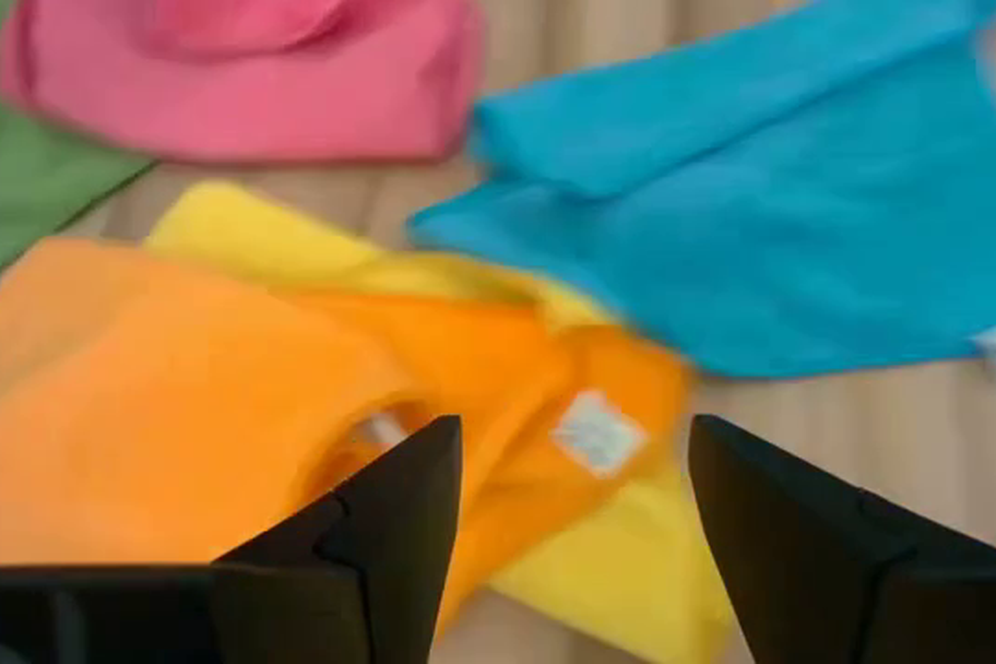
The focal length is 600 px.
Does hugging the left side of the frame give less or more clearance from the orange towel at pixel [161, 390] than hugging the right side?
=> less
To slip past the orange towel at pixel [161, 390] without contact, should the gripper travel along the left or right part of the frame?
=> right
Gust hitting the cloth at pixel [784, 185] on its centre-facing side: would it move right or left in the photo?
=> right
